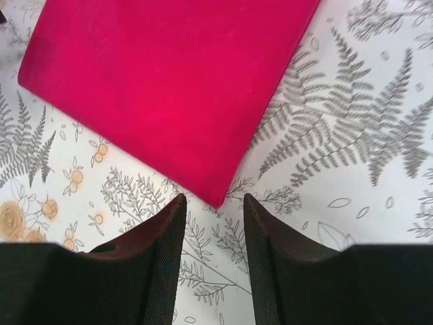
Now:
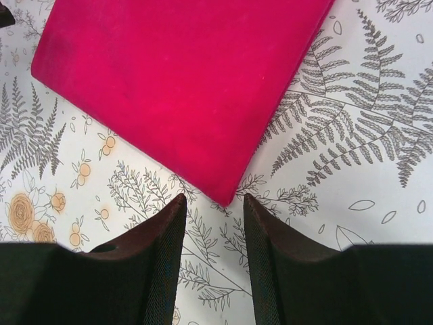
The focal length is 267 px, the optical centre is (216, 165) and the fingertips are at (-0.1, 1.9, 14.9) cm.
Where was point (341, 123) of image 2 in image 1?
[320, 130]
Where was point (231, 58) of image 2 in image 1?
[219, 71]
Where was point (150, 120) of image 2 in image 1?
[142, 128]
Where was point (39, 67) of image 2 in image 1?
[26, 75]
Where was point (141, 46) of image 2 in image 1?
[132, 58]
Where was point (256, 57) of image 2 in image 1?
[242, 70]
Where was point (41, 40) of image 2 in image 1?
[28, 48]
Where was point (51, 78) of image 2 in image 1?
[39, 87]
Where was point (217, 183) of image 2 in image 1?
[209, 187]
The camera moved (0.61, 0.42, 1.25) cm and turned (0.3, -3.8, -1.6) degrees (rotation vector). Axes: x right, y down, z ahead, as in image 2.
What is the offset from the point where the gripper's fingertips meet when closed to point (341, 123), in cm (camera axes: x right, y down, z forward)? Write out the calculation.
Match in image 1: (320, 130)
Lens distortion: small
With the camera's turn undone = (320, 130) rotated by (-0.3, 3.8, 1.6) degrees = (342, 134)
Shift in y = 134 - 123 = 11 px
Pixels from centre = 134 - 165 = -31 px
Depth = (focal length * move down - pixels from centre * move ahead) / shift = (267 * 0.42 - (-31) * 1.25) / 11 = (112.14 - (-38.75)) / 11 = 150.89 / 11 = 13.7 cm
Right of the camera = (x - centre x) * depth / focal length = (341 - 216) * 13.7 / 267 = 6.4 cm
Down from the camera = (y - centre y) * depth / focal length = (123 - 165) * 13.7 / 267 = -2.2 cm
Offset = (right, down, depth) - fingertips = (6.4, -2.2, 13.7) - (-0.1, 1.9, 14.9) = (6.5, -4.1, -1.2) cm
Would closing now pinch that exact spot? no
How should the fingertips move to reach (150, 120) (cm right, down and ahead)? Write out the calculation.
Match in image 1: (142, 128)
Lens distortion: small
With the camera's turn undone = (142, 128) rotated by (-0.3, 3.8, 1.6) degrees = (162, 128)
Shift in x = 162 - 150 = 12 px
Pixels from centre = 162 - 216 = -54 px
Depth = (focal length * move right - pixels from centre * move ahead) / shift = (267 * 0.61 - (-54) * 1.25) / 12 = (162.87 - (-67.5)) / 12 = 230.37 / 12 = 19.2 cm
Right of the camera = (x - centre x) * depth / focal length = (150 - 216) * 19.2 / 267 = -4.7 cm
Down from the camera = (y - centre y) * depth / focal length = (120 - 165) * 19.2 / 267 = -3.2 cm
Offset = (right, down, depth) - fingertips = (-4.7, -3.2, 19.2) - (-0.1, 1.9, 14.9) = (-4.6, -5.1, 4.3) cm
Would closing now pinch that exact spot? no
